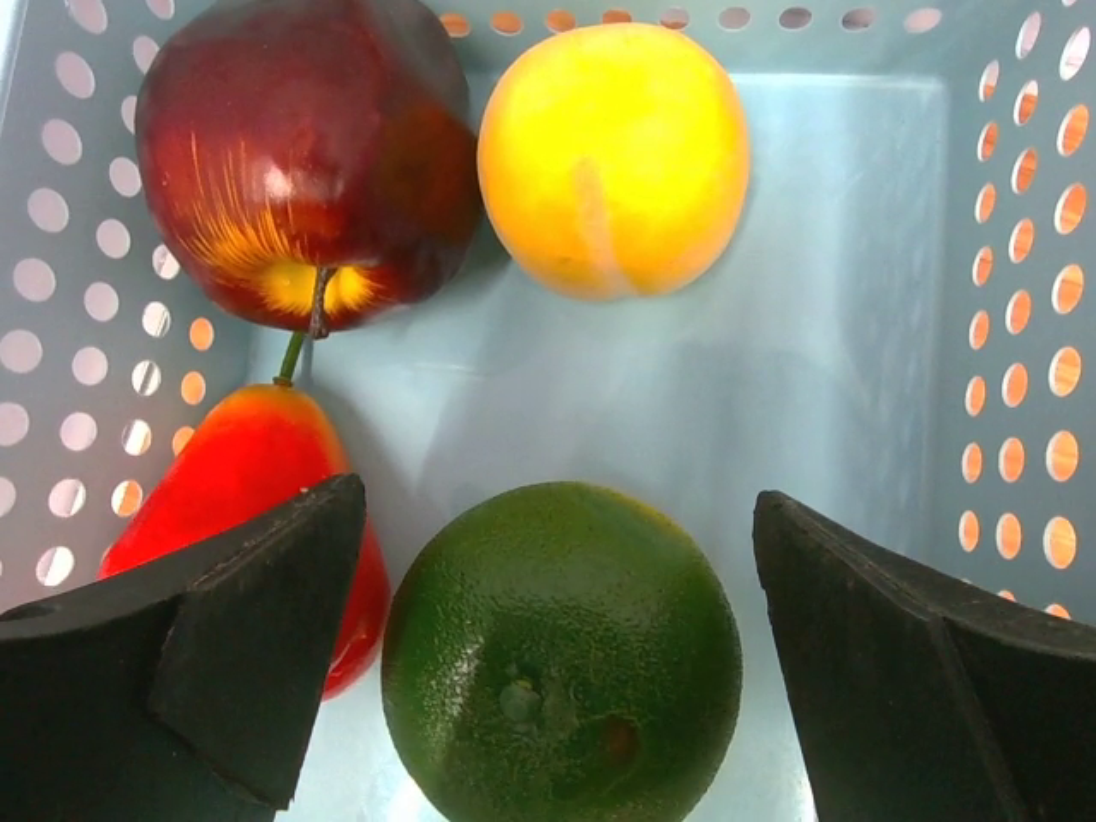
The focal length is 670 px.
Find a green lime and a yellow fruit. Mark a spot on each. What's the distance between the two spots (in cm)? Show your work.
Green lime: at (564, 649), depth ~ 11.4 cm
Yellow fruit: at (613, 154), depth ~ 12.7 cm
Offset in the image plane ~ 9.0 cm
Depth offset = 12.7 - 11.4 = 1.3 cm
Distance = sqrt(offset in the image plane**2 + depth offset**2) = sqrt(9.0**2 + 1.3**2) = 9.1 cm
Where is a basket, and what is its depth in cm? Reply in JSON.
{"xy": [1030, 345], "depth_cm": 12.6}
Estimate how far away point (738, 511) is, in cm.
17.2
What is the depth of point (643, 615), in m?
0.117
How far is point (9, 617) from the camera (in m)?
0.071
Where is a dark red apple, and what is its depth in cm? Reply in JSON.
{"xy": [310, 163], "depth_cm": 12.5}
